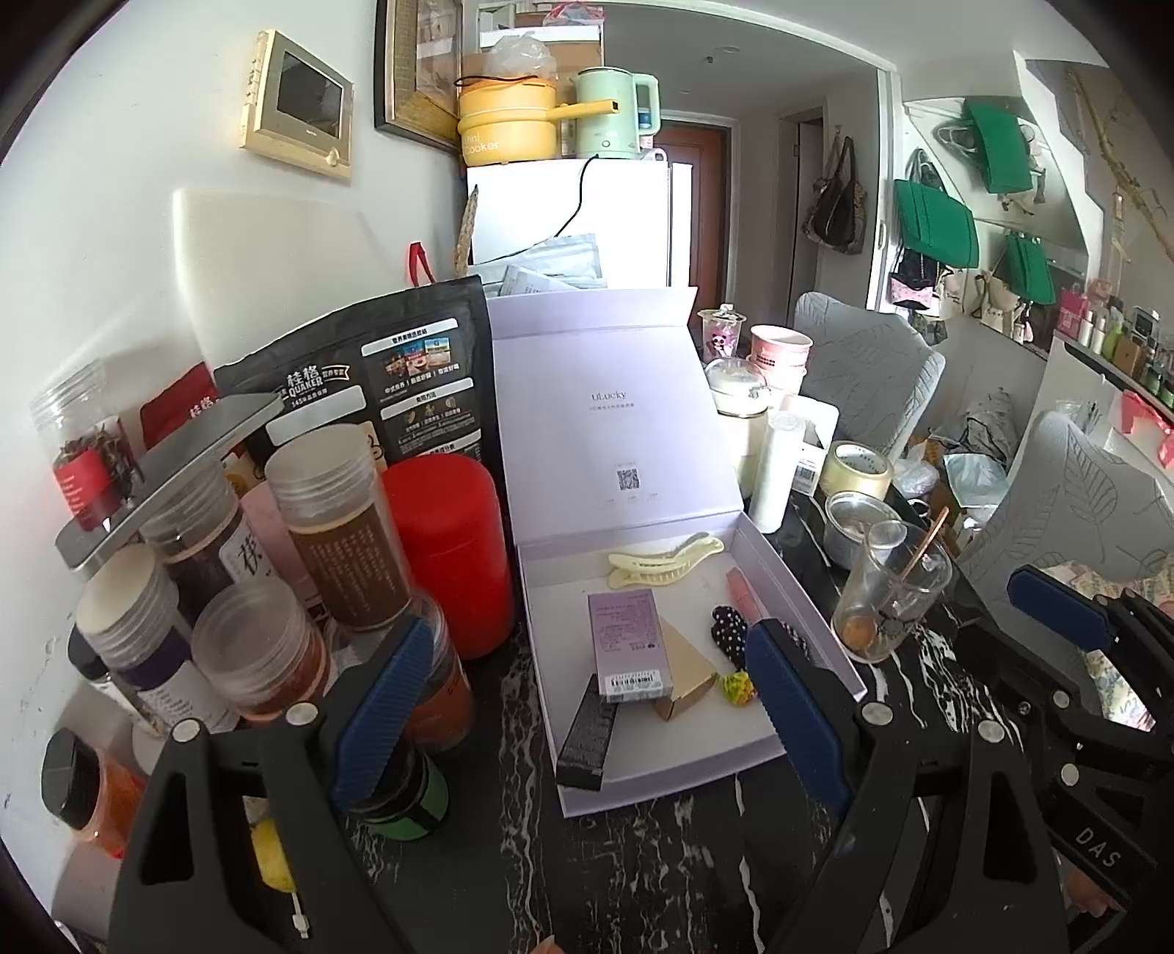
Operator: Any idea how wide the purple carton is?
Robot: 4.9cm
